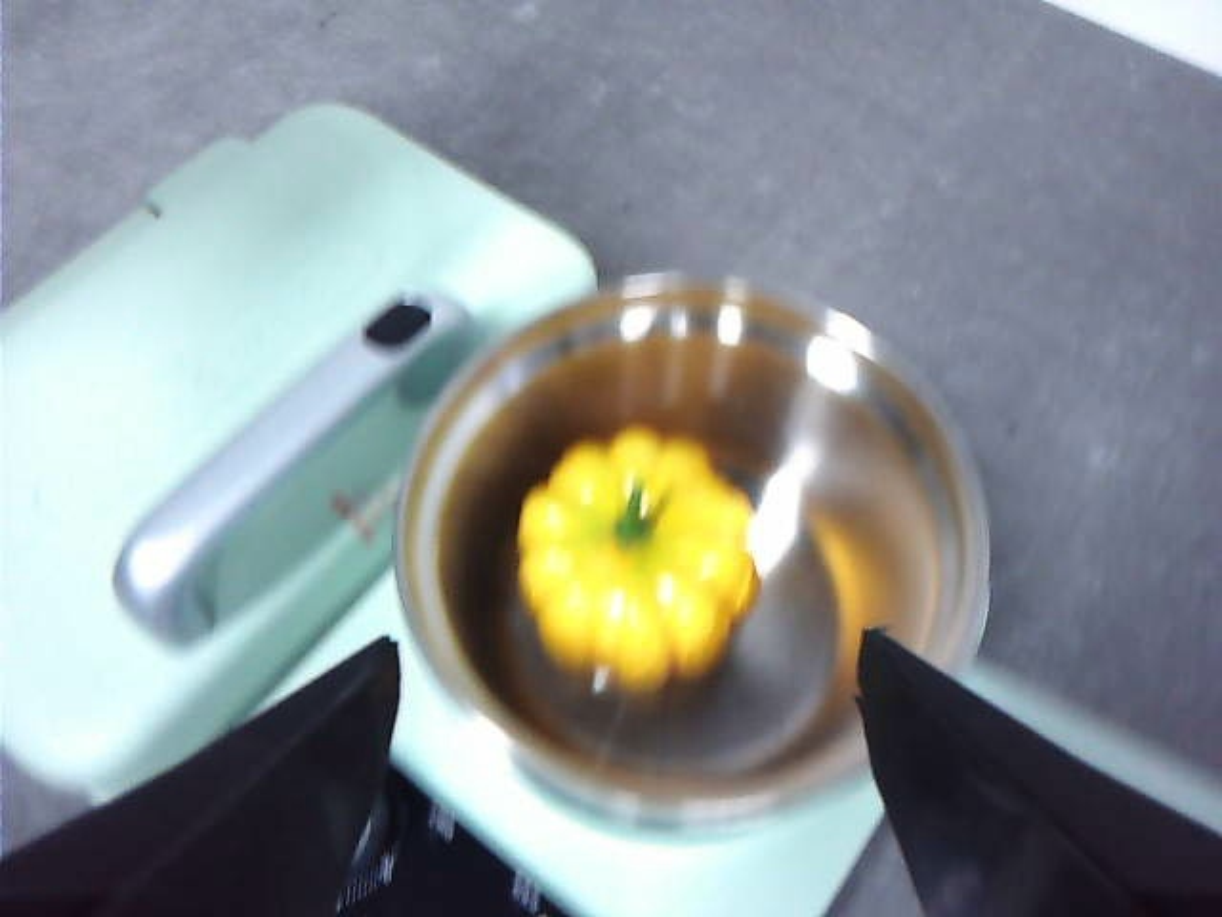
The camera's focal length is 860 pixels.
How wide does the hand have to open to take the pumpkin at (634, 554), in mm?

I'd say 77 mm.

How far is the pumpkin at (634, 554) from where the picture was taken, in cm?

The pumpkin at (634, 554) sits about 26.2 cm away.

